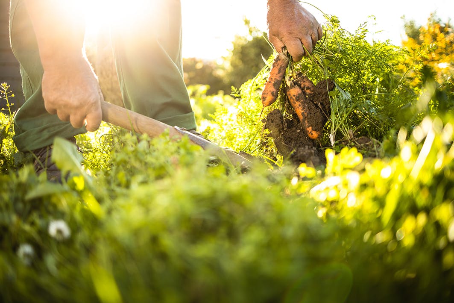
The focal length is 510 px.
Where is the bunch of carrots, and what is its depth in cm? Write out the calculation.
Pixel: (294, 95)
Edges: (272, 64), (320, 133)
Apparent span = sqrt((320 - 272)**2 + (133 - 64)**2) = 84 px
True span ~ 15.4 cm
Depth = focal length * true span / apparent span = 510 * 15.4 / 84 = 93.5 cm
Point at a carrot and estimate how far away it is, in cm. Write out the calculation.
Pixel: (305, 110)
Edges: (288, 81), (319, 135)
Apparent span = sqrt((319 - 288)**2 + (135 - 81)**2) = 62 px
True span ~ 11.2 cm
Depth = focal length * true span / apparent span = 510 * 11.2 / 62 = 92.1 cm
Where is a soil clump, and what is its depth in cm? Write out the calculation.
Pixel: (297, 130)
Edges: (288, 159), (322, 80)
Apparent span = sqrt((322 - 288)**2 + (159 - 80)**2) = 86 px
True span ~ 15.4 cm
Depth = focal length * true span / apparent span = 510 * 15.4 / 86 = 91.3 cm
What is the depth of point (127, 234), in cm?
49.2
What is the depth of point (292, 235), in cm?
49.2
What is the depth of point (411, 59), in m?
1.032
